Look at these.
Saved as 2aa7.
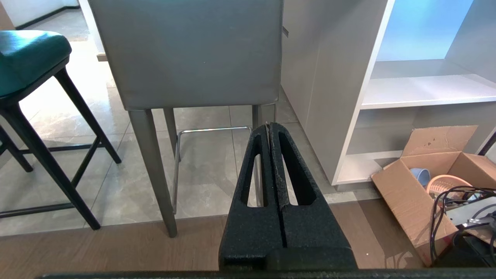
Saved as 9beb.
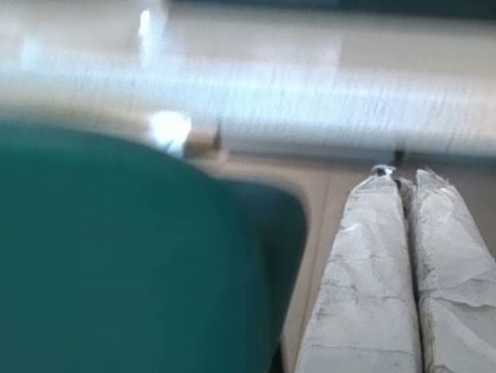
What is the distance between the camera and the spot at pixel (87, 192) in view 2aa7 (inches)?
42.8
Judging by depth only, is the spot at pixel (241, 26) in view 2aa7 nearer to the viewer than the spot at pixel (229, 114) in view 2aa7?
Yes.
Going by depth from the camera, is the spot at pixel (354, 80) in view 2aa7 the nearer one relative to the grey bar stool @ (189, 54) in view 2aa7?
No.
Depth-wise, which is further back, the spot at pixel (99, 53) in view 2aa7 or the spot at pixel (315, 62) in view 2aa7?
spot at pixel (99, 53) in view 2aa7
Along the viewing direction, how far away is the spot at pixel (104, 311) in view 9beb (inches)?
18.9
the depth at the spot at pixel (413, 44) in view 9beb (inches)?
18.9
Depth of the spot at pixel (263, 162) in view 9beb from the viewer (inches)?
92.4
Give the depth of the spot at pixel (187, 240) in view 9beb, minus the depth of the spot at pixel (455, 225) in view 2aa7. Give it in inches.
-12.0
